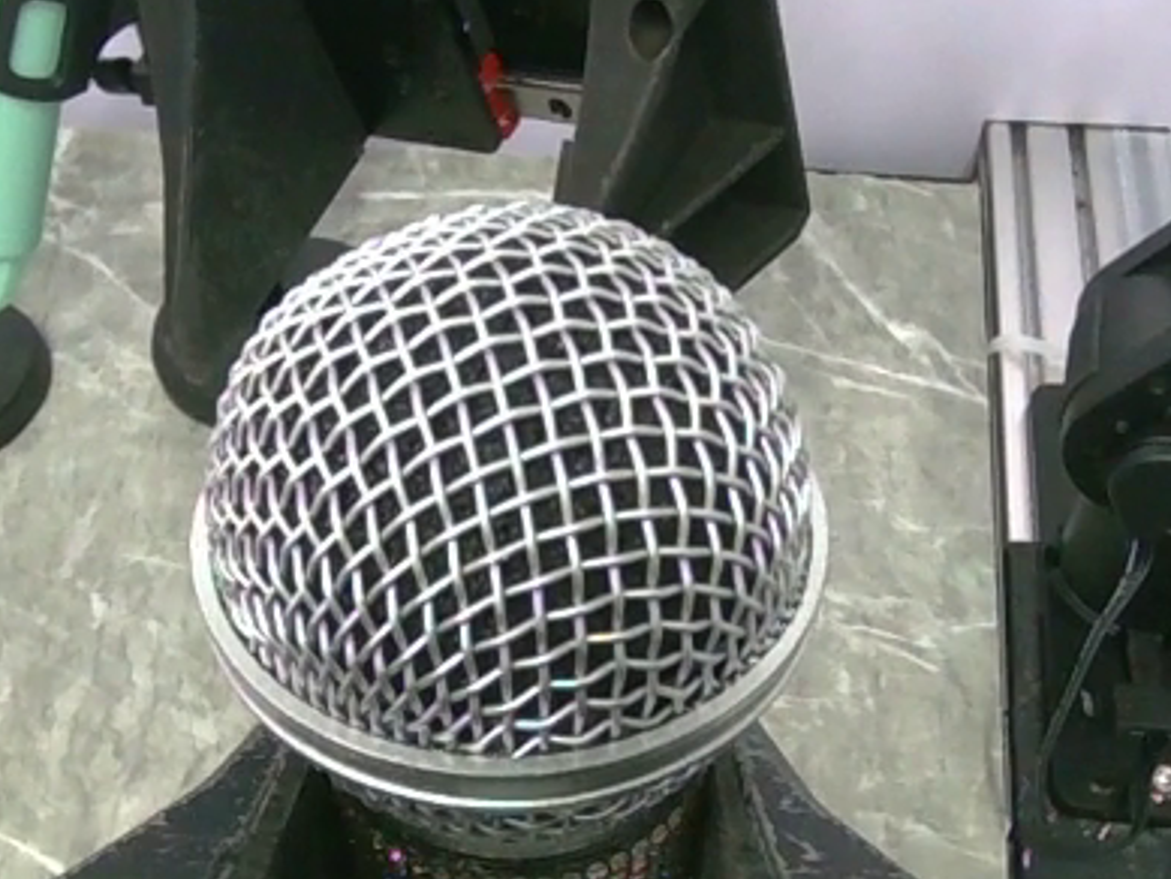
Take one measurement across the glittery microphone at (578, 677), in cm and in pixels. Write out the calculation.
Real size ~ 4.2 cm
Opposite edges: (335, 775), (821, 580)
Apparent size = sqrt((821 - 335)**2 + (775 - 580)**2) = 524 px
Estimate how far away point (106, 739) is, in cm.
48.5
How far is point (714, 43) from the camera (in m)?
0.227
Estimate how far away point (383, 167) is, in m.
0.671
